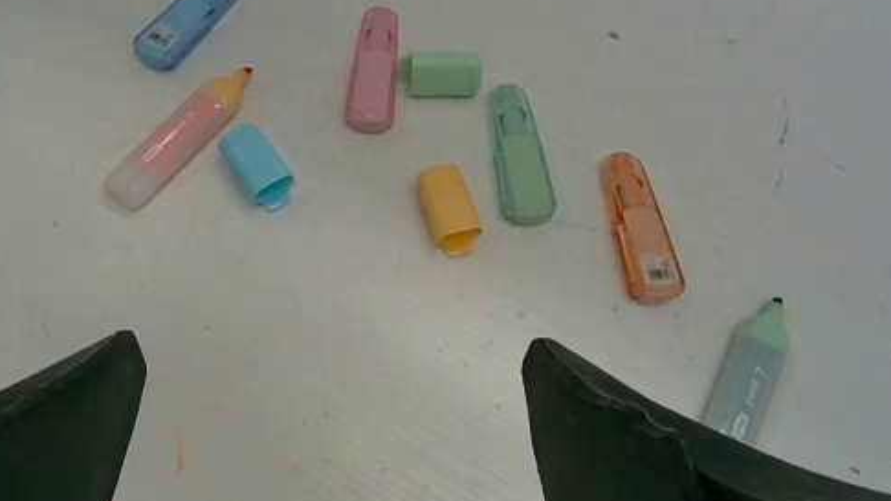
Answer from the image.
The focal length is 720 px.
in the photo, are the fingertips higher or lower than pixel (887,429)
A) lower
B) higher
B) higher
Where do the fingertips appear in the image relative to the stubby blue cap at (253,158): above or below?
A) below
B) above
A) below
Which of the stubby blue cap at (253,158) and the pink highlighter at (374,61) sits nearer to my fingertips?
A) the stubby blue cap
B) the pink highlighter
A) the stubby blue cap
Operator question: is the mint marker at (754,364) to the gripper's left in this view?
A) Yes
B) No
B) No
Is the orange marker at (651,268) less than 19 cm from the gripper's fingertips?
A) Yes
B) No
B) No
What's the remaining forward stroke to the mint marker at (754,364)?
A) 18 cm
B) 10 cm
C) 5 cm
B) 10 cm
